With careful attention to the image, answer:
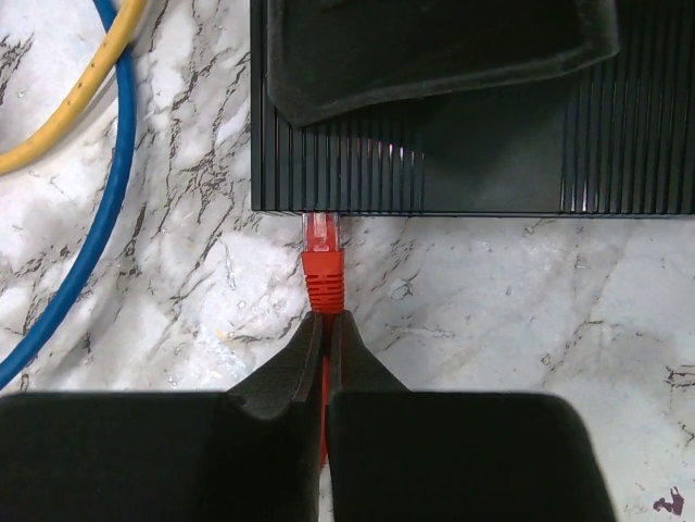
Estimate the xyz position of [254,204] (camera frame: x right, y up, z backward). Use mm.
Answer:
(-28, 18, -124)

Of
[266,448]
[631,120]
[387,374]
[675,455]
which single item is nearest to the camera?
[266,448]

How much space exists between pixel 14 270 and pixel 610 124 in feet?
0.691

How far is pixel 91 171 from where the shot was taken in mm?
157

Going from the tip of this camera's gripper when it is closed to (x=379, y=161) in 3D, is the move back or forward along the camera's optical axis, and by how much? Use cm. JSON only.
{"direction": "back", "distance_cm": 3.0}

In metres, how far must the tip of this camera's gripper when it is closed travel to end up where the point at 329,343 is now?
0.031

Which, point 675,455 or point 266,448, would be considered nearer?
point 266,448

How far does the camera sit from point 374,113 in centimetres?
11.8

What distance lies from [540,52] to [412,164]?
0.052 meters

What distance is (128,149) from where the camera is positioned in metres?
0.145

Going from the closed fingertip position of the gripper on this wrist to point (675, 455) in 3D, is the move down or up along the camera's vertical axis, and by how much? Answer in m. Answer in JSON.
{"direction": "down", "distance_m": 0.047}

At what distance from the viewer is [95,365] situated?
164 millimetres

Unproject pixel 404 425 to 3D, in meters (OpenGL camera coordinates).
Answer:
(0.004, -0.012, -0.032)

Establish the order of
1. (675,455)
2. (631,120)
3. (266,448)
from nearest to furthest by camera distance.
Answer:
(266,448) < (631,120) < (675,455)

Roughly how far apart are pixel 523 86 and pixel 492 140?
16mm

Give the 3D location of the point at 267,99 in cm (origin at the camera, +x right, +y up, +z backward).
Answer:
(-2.4, 4.7, -12.0)

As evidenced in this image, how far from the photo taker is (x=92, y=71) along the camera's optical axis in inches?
5.54

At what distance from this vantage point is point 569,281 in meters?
0.146

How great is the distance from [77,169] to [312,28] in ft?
0.379

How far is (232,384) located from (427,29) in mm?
133

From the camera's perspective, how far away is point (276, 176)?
123 mm

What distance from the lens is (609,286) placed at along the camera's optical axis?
14.5 cm

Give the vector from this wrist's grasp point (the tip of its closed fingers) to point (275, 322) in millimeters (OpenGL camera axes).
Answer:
(-21, -2, -7)

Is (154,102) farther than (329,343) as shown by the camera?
Yes

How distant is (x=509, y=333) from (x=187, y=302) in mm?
118

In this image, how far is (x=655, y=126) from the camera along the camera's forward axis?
0.370 ft

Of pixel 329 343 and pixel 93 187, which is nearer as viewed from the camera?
pixel 329 343
